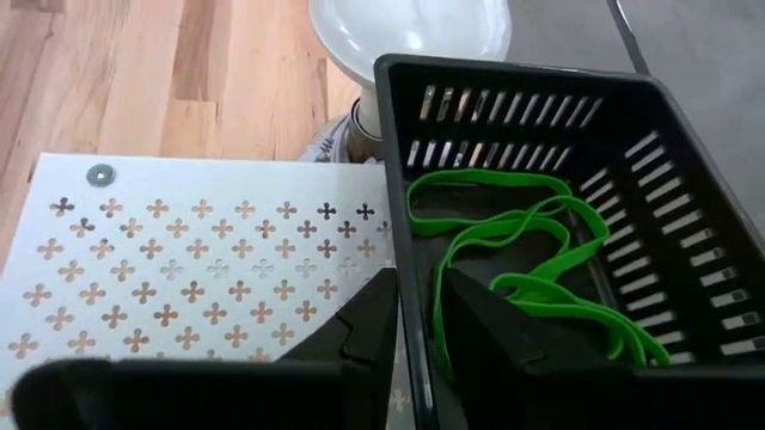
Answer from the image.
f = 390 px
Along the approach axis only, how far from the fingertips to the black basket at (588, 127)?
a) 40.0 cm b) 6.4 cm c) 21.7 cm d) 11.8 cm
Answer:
b)
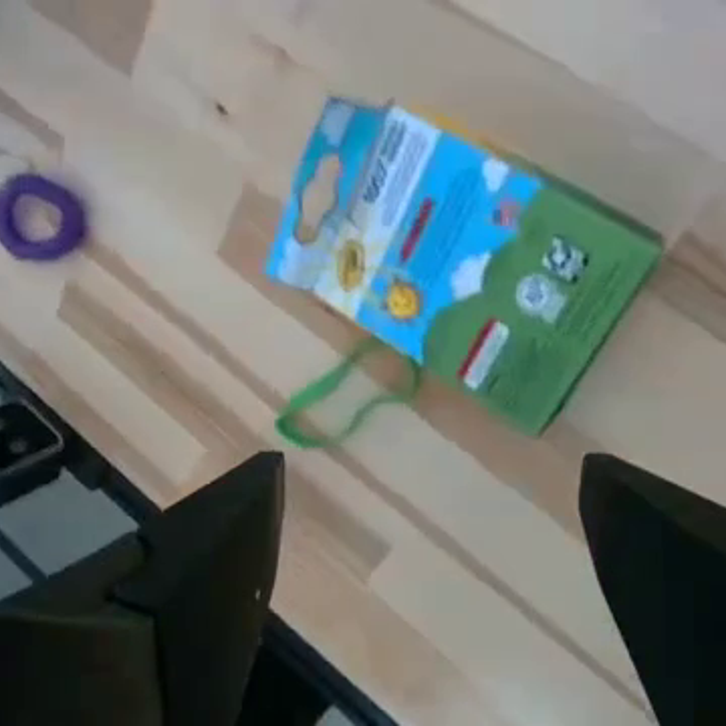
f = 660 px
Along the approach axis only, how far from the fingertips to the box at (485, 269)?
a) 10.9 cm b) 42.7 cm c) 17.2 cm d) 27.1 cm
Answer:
a)
